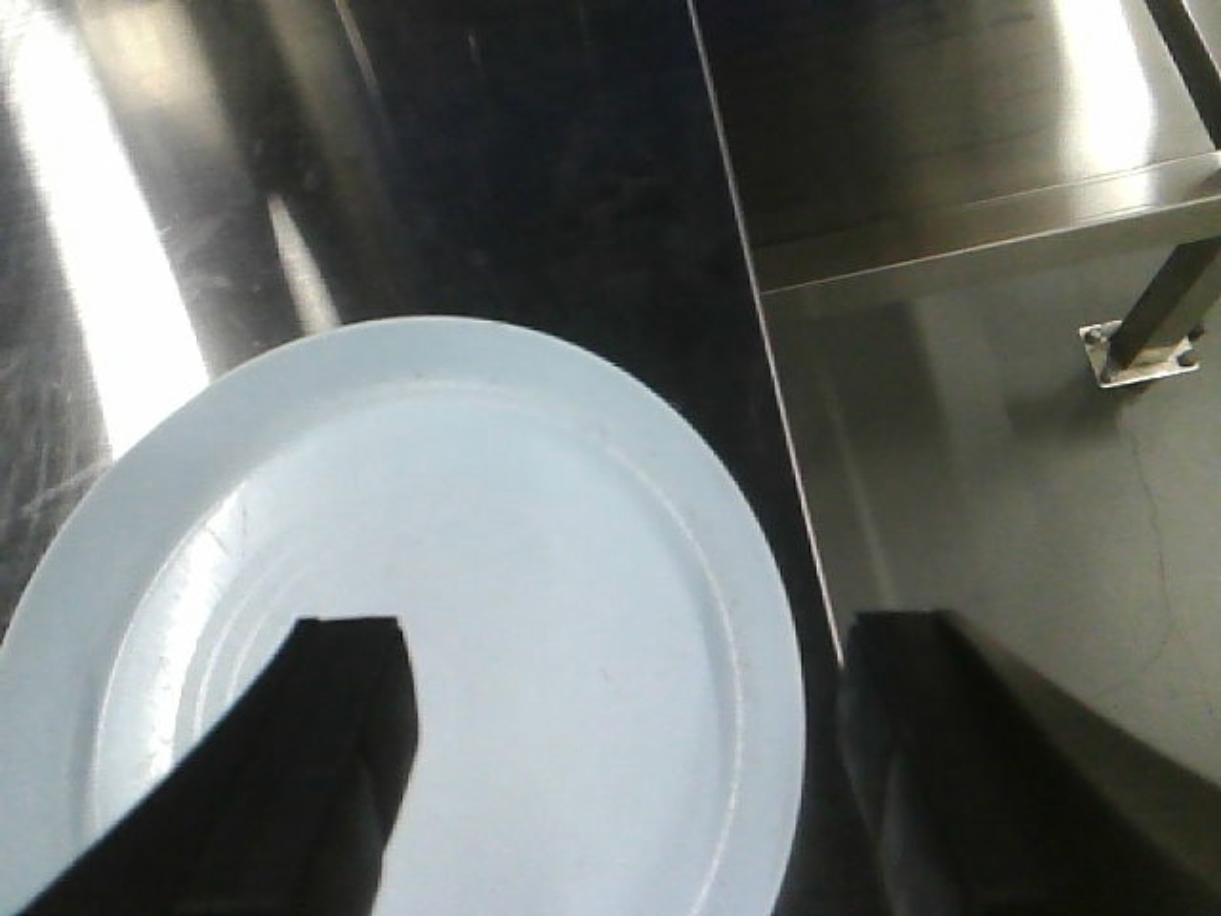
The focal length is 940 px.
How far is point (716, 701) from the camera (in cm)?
21.5
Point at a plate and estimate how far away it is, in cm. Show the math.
Location: (464, 478)
Edges: (16, 616), (788, 616)
Apparent size = 788 − 16 = 772 px
Real size ≈ 18.5 cm
Depth = focal length × real size ÷ apparent size = 940 × 18.5 ÷ 772 = 22.5 cm
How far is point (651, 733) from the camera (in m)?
0.217
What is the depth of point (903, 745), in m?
0.090
